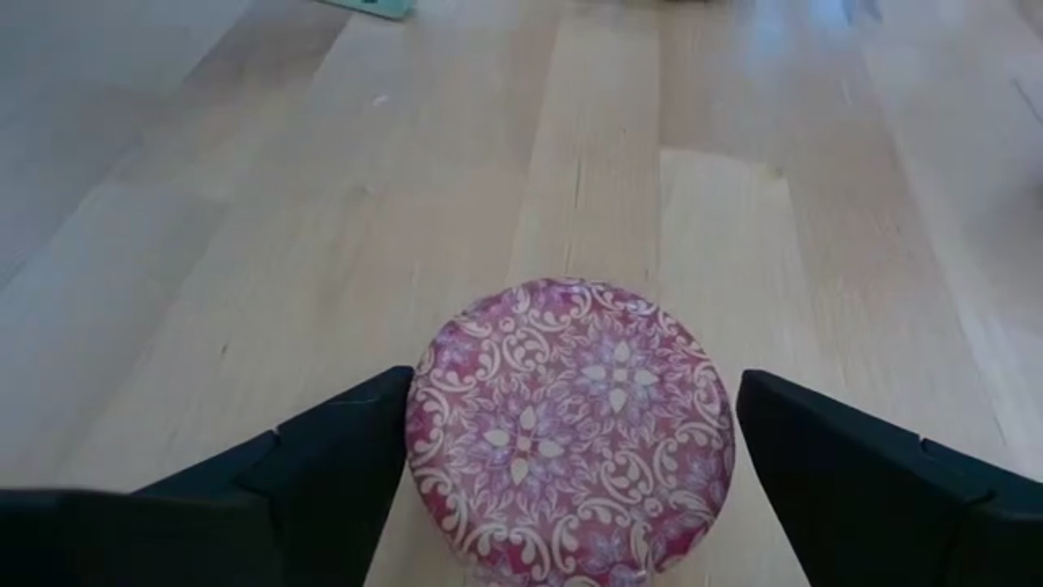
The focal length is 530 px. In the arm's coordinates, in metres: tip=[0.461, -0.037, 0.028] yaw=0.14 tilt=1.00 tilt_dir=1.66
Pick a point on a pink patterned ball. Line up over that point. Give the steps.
Pink patterned ball: pixel (567, 428)
Going straight down, the gripper lands at: (575, 390)
Error right in the picture ≈ -0.004 m
Error up in the picture ≈ -0.014 m
Picture right, in the arm's axes = (cos(yaw), sin(yaw)) = (cos(0.14), sin(0.14)) = (0.990, 0.140)
Picture up, in the arm's axes = (-sin(yaw), cos(yaw)) = (-0.140, 0.990)
Move = error right × picture right + error up × picture up = -0.004 × (0.990, 0.140) + (-0.014) × (-0.140, 0.990) = (-0.002, -0.014) m
Target = tip + move = (0.461, -0.037) + (-0.002, -0.014) = (0.459, -0.051) m
Distance to move = √((-0.002)² + (-0.014)²) = 0.014 m
Lined up before the move (within 0.02 m)? 0.014 < 0.02, so yes
